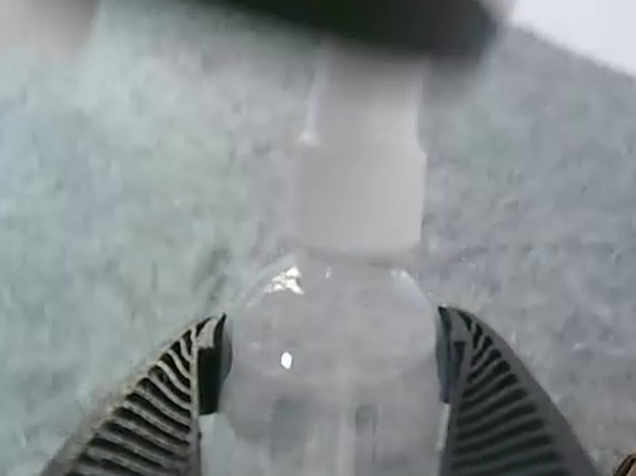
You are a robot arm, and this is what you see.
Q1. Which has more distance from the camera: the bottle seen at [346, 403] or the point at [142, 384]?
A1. It's the bottle seen at [346, 403].

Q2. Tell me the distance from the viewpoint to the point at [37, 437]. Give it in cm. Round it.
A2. Depth: 24 cm.

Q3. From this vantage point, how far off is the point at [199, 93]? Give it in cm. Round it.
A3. Close to 38 cm.

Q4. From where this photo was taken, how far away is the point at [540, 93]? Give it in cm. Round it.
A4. The camera is 38 cm from the point at [540, 93].

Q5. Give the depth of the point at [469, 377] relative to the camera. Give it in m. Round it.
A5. Maybe 0.11 m.

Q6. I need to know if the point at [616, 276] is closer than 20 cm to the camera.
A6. no

